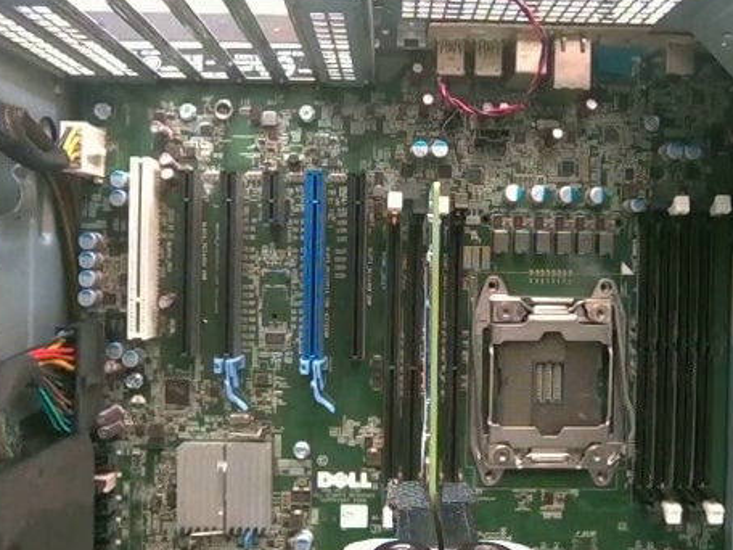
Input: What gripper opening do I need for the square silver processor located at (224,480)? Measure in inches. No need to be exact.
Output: 2
